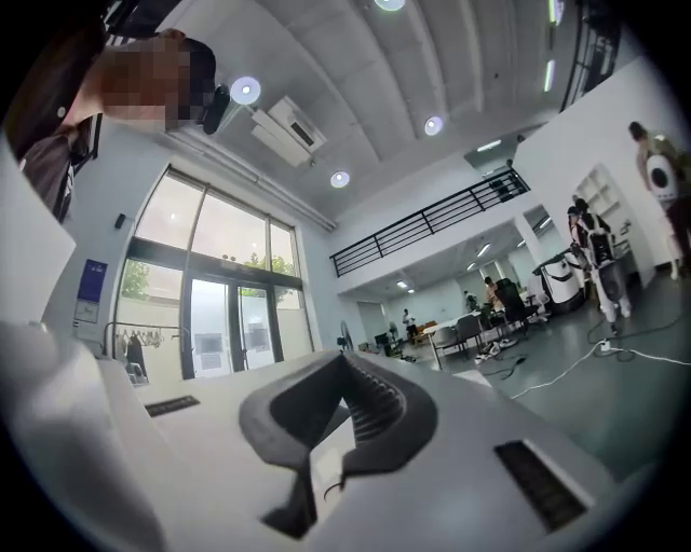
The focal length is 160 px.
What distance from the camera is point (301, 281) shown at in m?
4.10

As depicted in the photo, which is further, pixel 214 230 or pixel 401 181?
pixel 401 181

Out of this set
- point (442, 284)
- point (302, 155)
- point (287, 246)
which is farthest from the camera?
point (442, 284)

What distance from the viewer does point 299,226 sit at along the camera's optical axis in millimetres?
4582

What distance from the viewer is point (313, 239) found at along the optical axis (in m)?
4.95

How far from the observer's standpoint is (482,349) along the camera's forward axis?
7.343 ft

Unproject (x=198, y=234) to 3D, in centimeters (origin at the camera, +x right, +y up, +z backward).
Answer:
(-263.1, 66.7, -224.3)

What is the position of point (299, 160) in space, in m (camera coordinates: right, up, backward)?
(-1.181, 2.774, -3.480)

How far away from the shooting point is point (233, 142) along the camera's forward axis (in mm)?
2955

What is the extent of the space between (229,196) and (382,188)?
4.40 metres

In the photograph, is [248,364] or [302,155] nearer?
[248,364]

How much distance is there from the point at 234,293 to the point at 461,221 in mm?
5156

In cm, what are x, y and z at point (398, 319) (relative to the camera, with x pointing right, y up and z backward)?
(239.0, -221.0, -723.3)

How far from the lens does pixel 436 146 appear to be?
408.3cm

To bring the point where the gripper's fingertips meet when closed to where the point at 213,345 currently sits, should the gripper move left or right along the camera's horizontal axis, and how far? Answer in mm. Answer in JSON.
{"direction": "left", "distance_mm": 1952}

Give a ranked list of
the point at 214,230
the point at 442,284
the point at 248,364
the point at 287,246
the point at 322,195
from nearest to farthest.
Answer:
the point at 248,364, the point at 214,230, the point at 287,246, the point at 322,195, the point at 442,284

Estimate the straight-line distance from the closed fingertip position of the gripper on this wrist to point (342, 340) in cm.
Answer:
333.6

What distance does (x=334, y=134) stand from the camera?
3751mm

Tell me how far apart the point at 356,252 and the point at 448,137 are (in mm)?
4955

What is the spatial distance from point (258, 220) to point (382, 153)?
14.271 feet

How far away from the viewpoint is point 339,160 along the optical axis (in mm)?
4535

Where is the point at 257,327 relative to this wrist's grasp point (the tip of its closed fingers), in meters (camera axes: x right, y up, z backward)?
(-1.621, -0.945, -2.549)

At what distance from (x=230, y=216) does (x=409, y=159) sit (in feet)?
17.82

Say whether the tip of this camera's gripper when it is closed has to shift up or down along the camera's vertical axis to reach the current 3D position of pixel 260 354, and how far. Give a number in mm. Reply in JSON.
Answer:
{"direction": "down", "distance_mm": 1382}

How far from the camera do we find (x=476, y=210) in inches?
136.55

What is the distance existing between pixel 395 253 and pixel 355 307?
237.4 centimetres

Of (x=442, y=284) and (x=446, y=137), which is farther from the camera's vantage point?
(x=442, y=284)
